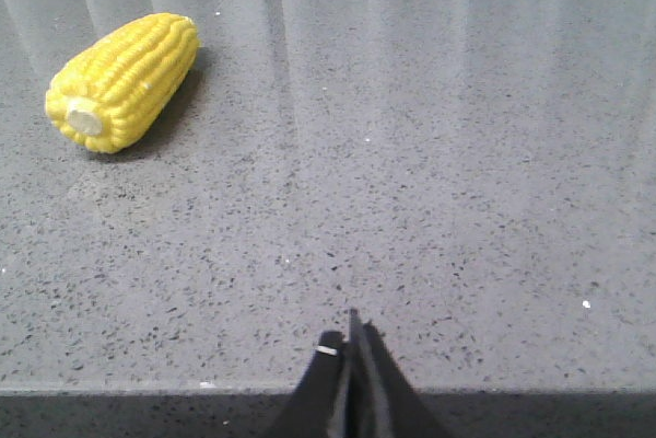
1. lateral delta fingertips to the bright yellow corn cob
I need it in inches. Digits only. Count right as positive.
-4.7
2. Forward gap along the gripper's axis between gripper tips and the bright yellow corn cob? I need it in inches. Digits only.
6.9
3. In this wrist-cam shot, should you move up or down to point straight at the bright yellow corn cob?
up
